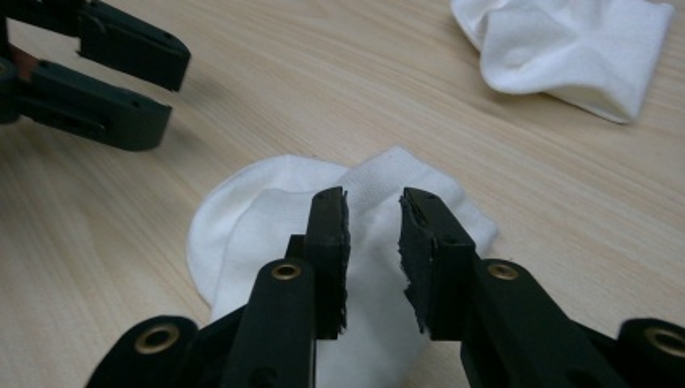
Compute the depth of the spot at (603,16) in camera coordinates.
17.3 centimeters
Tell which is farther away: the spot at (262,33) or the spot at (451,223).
the spot at (262,33)
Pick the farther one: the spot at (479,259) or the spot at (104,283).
the spot at (104,283)
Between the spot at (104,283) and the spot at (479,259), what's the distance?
14.0 centimeters
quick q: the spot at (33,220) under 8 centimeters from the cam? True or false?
false
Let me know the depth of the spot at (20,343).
12.7 centimeters
